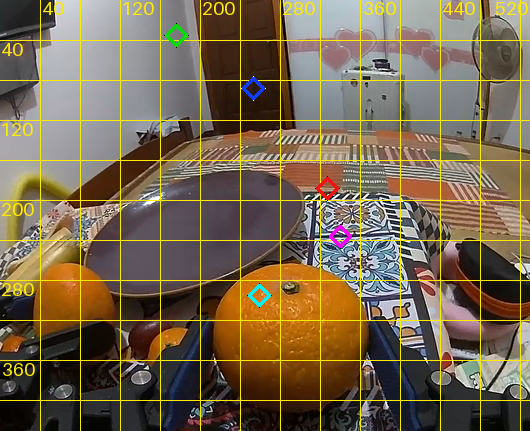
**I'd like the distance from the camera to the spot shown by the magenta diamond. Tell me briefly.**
Estimated at 22.0 cm.

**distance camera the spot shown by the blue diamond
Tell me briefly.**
Around 258.4 cm.

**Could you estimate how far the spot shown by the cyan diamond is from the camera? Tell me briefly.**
9.9 cm, roughly.

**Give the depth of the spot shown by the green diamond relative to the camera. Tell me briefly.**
The camera is 219.4 cm from the spot shown by the green diamond.

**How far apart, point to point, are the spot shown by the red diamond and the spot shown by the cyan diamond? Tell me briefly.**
Estimated: 64.7 cm.

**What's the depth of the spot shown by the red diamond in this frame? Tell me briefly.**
Somewhere near 71.8 cm.

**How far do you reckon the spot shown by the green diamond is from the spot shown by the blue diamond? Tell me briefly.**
My estimate is 94.2 cm.

